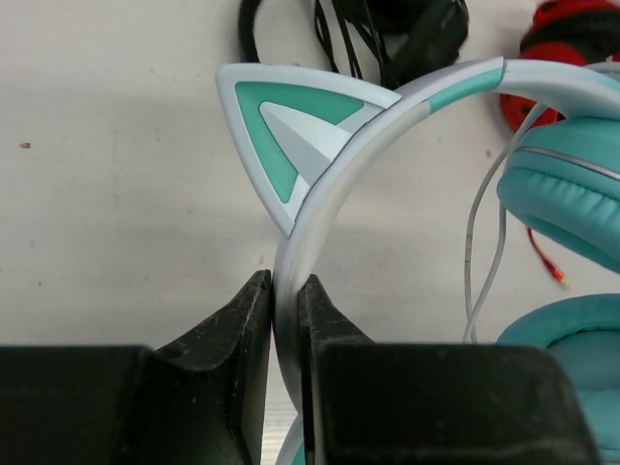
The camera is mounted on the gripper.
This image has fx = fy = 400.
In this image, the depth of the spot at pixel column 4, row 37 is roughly 11.7 inches.
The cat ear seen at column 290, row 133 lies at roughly 4.5 inches from the camera.
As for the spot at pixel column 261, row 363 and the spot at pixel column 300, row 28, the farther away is the spot at pixel column 300, row 28.
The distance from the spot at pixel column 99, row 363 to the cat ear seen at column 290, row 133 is 3.6 inches.
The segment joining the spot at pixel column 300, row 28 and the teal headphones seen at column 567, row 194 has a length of 12.1 inches.
